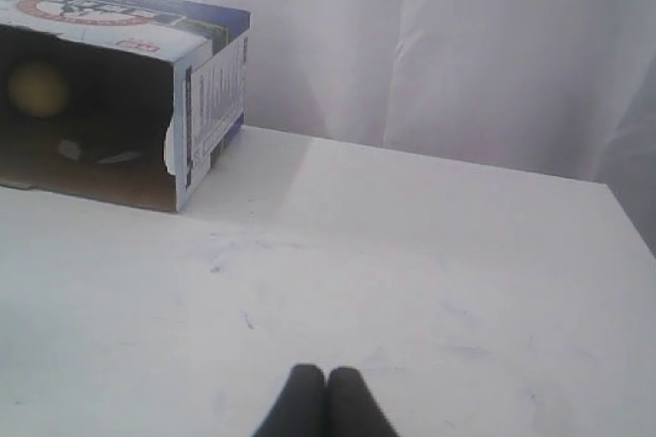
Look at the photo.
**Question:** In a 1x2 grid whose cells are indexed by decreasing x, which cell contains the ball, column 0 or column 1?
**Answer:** column 1

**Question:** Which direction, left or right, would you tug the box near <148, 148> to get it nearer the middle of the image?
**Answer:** right

